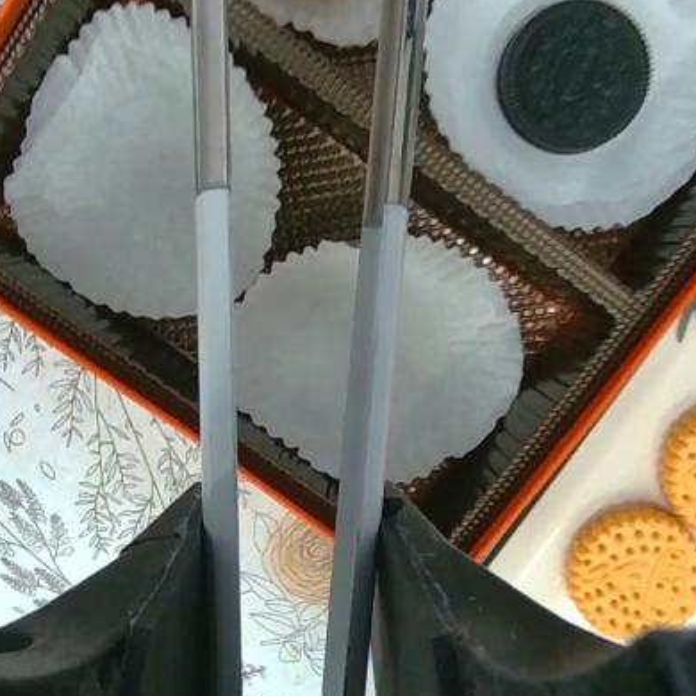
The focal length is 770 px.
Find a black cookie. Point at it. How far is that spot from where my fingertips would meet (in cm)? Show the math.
Where the fingertips would meet: at (294, 496), depth ≈ 14.9 cm
Black cookie: at (571, 75), depth ≈ 24.4 cm
Ahead = object depth − fingertip depth = 24.4 − 14.9 = 9.5 cm
Right of the fingertips ≈ 8.8 cm
Down from the fingertips ≈ -12.2 cm
Distance = √(ahead² + right² + down²) = √(9.5² + 8.8² + (-12.2)²) = 17.8 cm
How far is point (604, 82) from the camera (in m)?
0.24
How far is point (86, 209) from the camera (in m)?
0.26
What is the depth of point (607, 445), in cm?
27.3
